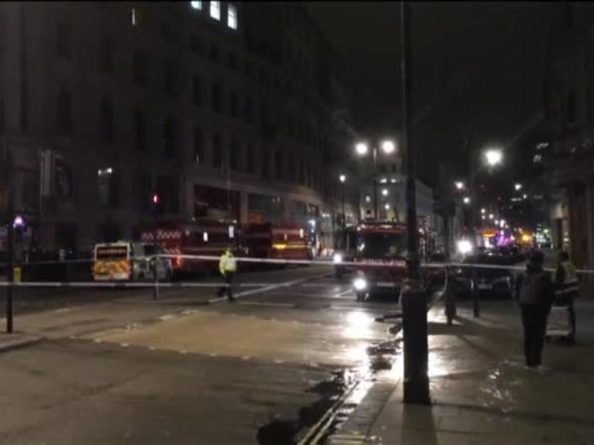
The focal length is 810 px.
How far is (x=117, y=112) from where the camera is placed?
119ft

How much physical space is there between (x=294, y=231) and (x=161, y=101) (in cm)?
1182

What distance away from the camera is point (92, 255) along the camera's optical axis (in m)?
30.0

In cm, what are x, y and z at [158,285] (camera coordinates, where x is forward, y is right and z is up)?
(2783, -476, -219)

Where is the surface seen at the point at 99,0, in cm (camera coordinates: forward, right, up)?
(640, -157, 176)

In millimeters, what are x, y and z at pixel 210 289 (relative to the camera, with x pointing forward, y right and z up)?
(29887, -3173, -2464)

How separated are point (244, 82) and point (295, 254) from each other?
410 inches

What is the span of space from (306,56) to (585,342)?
2093 inches

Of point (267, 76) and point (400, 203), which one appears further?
point (400, 203)

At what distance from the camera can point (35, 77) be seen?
16.2 meters

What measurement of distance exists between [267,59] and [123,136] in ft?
42.5

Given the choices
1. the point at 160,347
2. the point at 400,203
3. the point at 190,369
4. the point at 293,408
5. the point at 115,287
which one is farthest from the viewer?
the point at 400,203

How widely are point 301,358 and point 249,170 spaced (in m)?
39.7

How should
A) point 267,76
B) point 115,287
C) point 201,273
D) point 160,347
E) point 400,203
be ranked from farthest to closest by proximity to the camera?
point 400,203
point 267,76
point 201,273
point 115,287
point 160,347

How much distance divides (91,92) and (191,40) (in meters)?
7.87

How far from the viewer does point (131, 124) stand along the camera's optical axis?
37367 millimetres

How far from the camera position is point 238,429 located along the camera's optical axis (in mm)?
7984

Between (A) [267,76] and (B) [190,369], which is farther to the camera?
(A) [267,76]

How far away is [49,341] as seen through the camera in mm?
14509

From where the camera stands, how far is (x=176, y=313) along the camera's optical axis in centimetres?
2003

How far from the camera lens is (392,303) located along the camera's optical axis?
24482 millimetres

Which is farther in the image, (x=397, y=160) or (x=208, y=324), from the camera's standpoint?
(x=397, y=160)

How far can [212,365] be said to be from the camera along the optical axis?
12025mm
